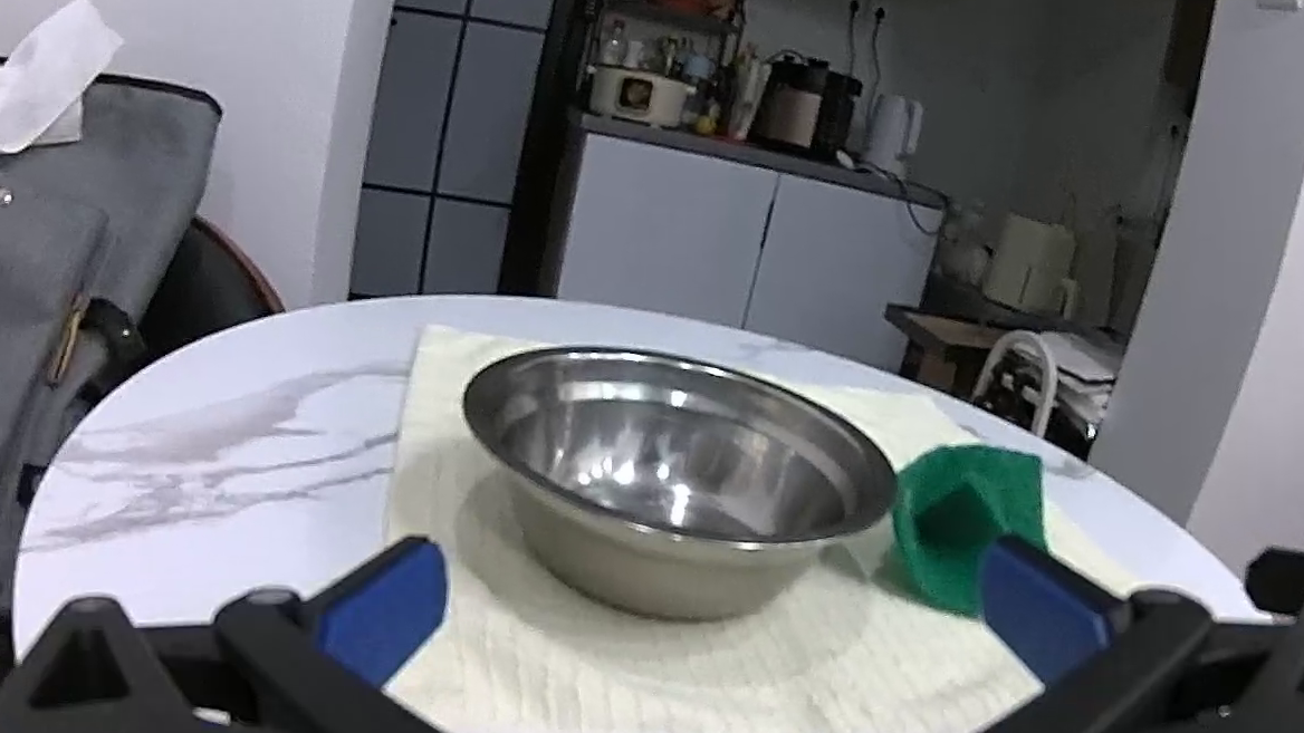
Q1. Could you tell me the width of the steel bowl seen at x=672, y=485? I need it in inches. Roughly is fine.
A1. Close to 5 inches.

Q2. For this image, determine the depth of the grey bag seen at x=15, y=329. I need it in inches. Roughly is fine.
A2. 15 inches, roughly.

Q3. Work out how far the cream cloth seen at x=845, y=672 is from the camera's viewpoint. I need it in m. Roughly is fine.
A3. I'd say 0.25 meters.

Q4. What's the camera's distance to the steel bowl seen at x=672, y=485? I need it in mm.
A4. About 330 millimeters.

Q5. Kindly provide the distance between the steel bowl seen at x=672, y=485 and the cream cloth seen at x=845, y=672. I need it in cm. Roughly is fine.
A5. Somewhere around 11 centimeters.

